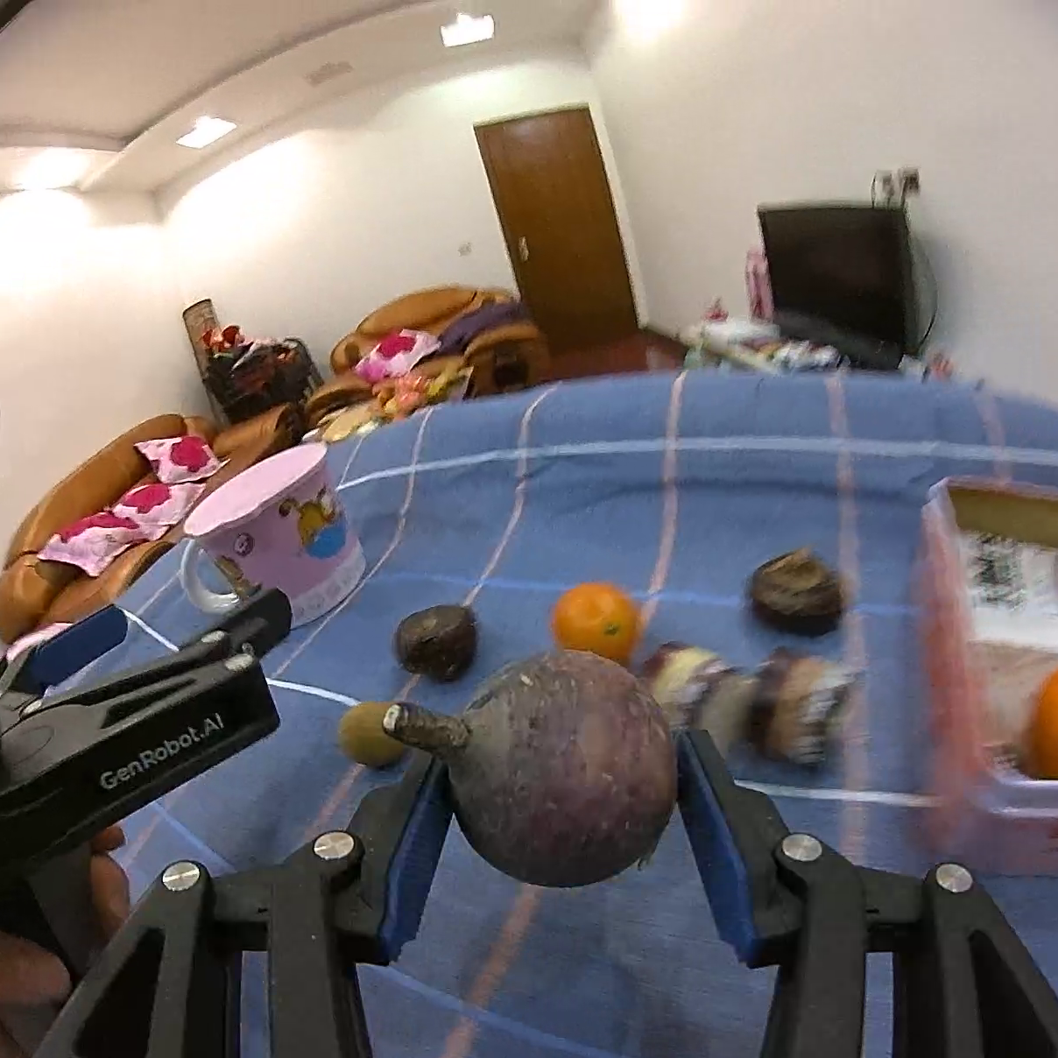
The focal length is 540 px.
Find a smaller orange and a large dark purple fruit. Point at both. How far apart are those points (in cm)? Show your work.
Smaller orange: pixel (593, 618), depth: about 19.9 cm
Large dark purple fruit: pixel (564, 780), depth: about 8.6 cm
Difference across the image: about 2.6 cm
Depth difference = 19.9 - 8.6 = 11.3 cm
Total distance = sqrt(difference across the image^2 + depth difference^2) = sqrt(2.6^2 + 11.3^2) = 11.6 cm
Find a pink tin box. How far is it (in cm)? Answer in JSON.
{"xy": [997, 820], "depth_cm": 9.3}
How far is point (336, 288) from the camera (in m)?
3.405
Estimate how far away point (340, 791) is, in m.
0.191
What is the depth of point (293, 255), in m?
3.174
